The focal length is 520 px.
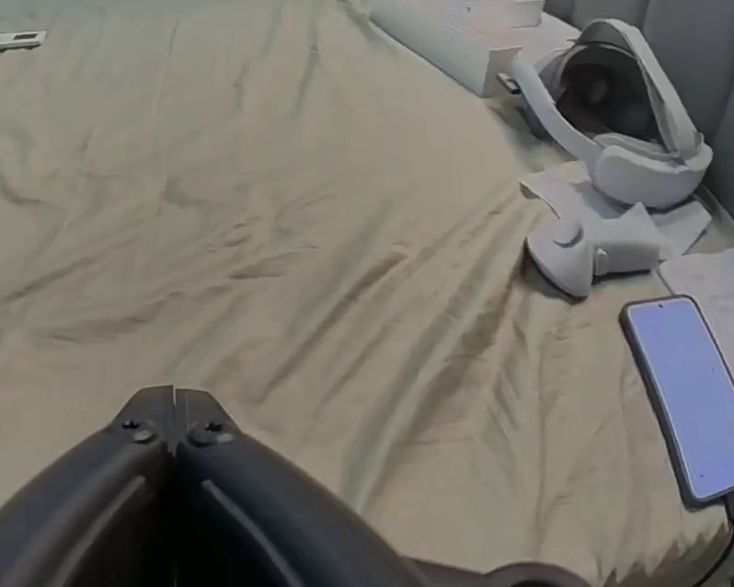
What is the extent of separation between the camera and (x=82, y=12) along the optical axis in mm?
704

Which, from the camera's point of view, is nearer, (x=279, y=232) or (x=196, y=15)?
(x=279, y=232)

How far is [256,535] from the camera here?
7.3cm

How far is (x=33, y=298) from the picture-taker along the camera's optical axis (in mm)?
304

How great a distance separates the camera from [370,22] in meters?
0.752

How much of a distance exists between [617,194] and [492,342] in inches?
8.91

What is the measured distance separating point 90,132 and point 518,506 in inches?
19.09

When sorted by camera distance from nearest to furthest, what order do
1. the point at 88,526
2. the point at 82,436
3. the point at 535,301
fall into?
1. the point at 88,526
2. the point at 82,436
3. the point at 535,301

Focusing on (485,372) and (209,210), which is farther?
(209,210)

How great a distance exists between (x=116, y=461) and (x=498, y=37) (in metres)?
0.683

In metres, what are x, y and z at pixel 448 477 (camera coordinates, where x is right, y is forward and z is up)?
(0.049, 0.284, -0.100)

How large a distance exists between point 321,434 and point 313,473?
2.5 cm

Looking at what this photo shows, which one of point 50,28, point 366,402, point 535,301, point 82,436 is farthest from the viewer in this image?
point 50,28

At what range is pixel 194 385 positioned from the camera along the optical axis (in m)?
0.291

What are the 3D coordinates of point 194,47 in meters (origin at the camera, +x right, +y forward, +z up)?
(-0.222, 0.629, 0.334)

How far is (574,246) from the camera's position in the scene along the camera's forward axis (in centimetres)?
39.3

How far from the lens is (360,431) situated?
0.959ft

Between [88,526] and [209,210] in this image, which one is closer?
[88,526]

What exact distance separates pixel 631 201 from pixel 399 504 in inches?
13.94

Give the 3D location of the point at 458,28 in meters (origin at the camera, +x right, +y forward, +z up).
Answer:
(0.137, 0.622, 0.323)

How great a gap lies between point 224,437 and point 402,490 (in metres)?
0.206

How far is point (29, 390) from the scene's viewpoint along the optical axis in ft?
0.851

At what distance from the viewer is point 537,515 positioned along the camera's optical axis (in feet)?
0.906
